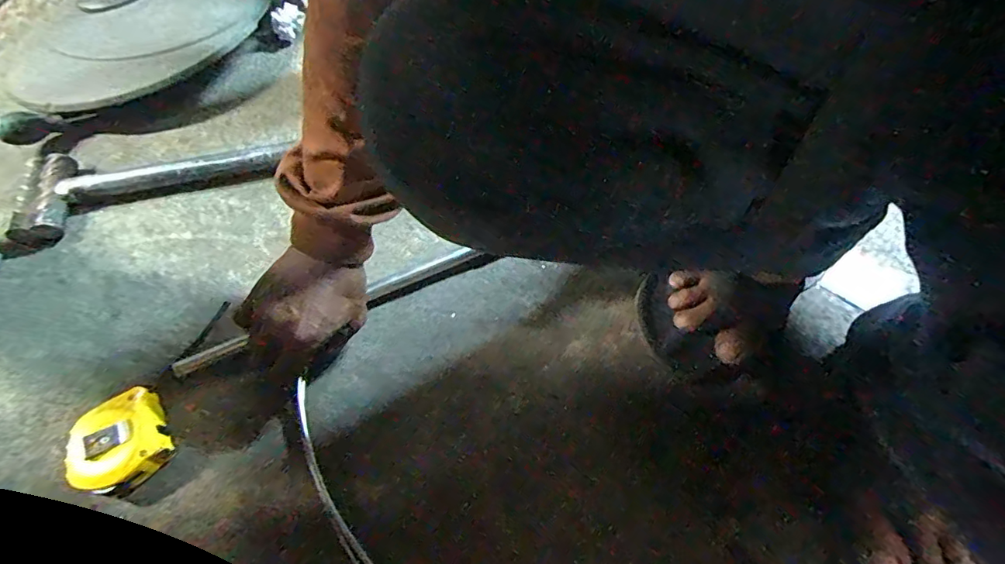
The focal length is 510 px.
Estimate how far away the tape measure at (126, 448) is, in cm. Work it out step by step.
Edges: (65, 445), (175, 445)
True span ≈ 8.9 cm
Span in the image = 175 − 65 = 110 px
Depth = focal length × true span ÷ span in the image = 510 × 8.9 ÷ 110 = 41.3 cm
